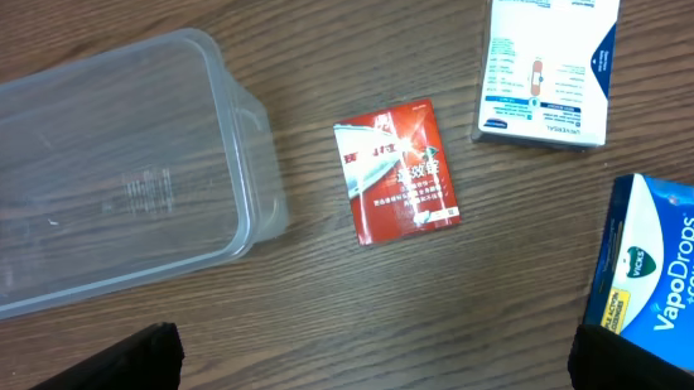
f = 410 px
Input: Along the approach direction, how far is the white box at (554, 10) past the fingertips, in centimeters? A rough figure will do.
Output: 22
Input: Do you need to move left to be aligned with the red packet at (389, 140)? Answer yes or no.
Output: No
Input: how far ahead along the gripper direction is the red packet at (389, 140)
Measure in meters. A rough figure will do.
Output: 0.20
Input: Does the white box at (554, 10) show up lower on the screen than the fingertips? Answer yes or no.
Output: No
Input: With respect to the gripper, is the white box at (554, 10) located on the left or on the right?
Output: right
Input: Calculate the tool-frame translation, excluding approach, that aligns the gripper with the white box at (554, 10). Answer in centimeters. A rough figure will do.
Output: right: 12 and up: 7
